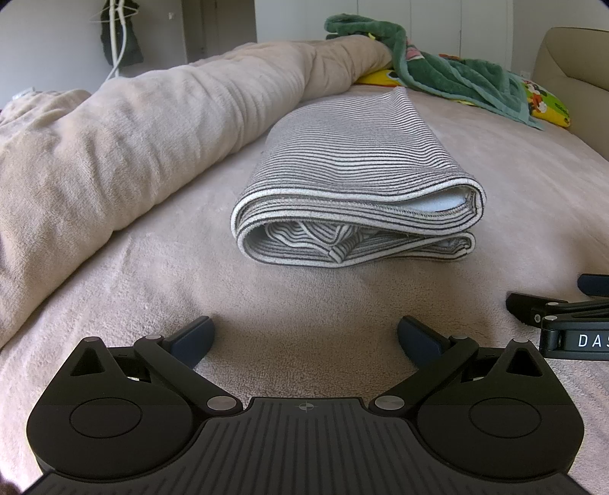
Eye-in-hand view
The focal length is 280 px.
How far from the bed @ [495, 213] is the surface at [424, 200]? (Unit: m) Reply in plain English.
Straight line: 0.131 m.
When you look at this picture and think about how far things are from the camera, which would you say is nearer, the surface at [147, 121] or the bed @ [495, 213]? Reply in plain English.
The surface at [147, 121] is closest.
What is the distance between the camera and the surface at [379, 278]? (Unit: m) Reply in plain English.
0.168 m or so.
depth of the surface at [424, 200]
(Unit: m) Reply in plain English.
The surface at [424, 200] sits about 0.150 m away.
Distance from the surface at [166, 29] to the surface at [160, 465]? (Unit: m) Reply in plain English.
About 2.626 m apart.
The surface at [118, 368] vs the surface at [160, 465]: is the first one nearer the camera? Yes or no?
No
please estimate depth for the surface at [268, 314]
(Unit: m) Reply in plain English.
Roughly 0.147 m from the viewpoint.
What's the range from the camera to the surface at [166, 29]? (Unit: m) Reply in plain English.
Estimated at 1.544 m.
